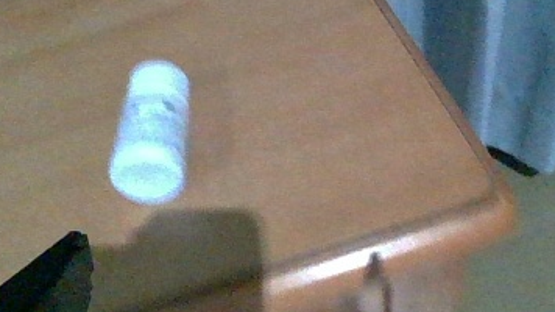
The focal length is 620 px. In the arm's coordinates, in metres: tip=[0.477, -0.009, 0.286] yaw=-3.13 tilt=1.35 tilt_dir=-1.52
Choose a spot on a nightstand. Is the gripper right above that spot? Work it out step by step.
Nightstand: at (272, 0)
Spot straight below the gripper: below the image
Offset right in the image ≈ -0.037 m
Offset up in the image ≈ 0.251 m
Image right, in the arm's axes = (cos(yaw), sin(yaw)) = (cos(-3.13), sin(-3.13)) = (-1.000, -0.012)
Image up, in the arm's axes = (-sin(yaw), cos(yaw)) = (0.012, -1.000)
Move = offset right · image right + offset up · image up = -0.037 · (-1.000, -0.012) + 0.251 · (0.012, -1.000) = (0.040, -0.251) m
New position = tip + move = (0.477, -0.009) + (0.040, -0.251) = (0.517, -0.260) m
Distance to move = √(0.040² + (-0.251)²) = 0.254 m
Lined up (within 0.02 m)? 0.254 ≥ 0.02, so no
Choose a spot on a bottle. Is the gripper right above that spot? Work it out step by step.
Bottle: at (150, 130)
Spot straight below the gripper: below the image
Offset right in the image ≈ -0.081 m
Offset up in the image ≈ 0.127 m
Image right, in the arm's axes = (cos(yaw), sin(yaw)) = (cos(-3.13), sin(-3.13)) = (-1.000, -0.012)
Image up, in the arm's axes = (-sin(yaw), cos(yaw)) = (0.012, -1.000)
Move = offset right · image right + offset up · image up = -0.081 · (-1.000, -0.012) + 0.127 · (0.012, -1.000) = (0.083, -0.126) m
New position = tip + move = (0.477, -0.009) + (0.083, -0.126) = (0.560, -0.135) m
Distance to move = √(0.083² + (-0.126)²) = 0.151 m
Lined up (within 0.02 m)? 0.151 ≥ 0.02, so no
